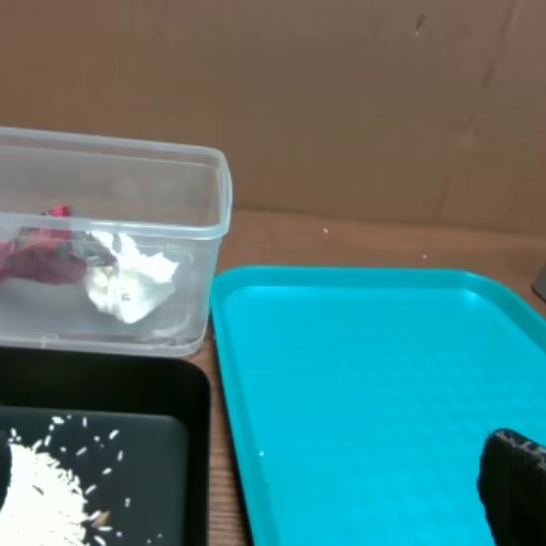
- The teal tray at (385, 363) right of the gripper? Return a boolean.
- True
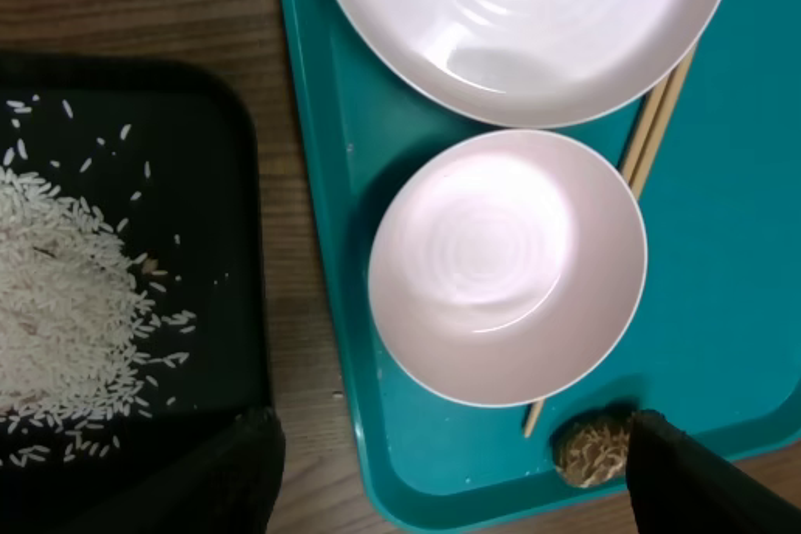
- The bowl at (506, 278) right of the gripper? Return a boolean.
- True
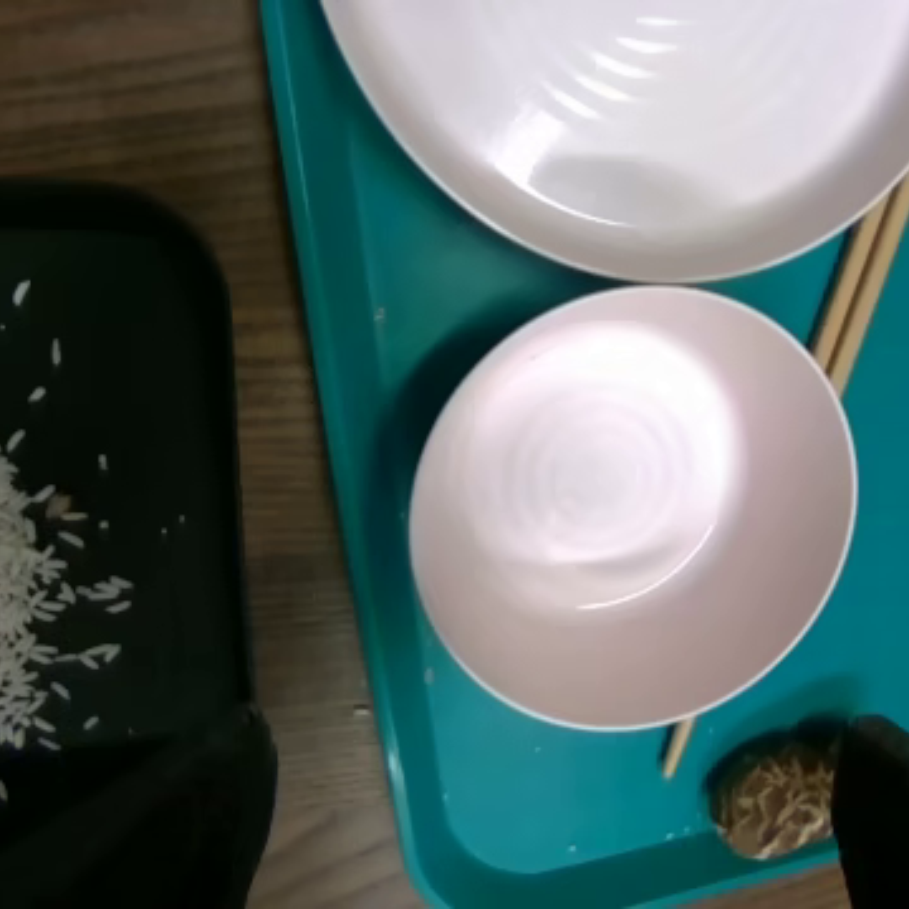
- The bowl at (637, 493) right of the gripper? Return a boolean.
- True
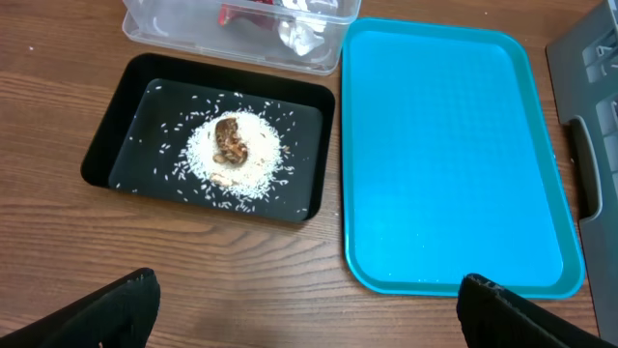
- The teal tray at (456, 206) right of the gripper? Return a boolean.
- True
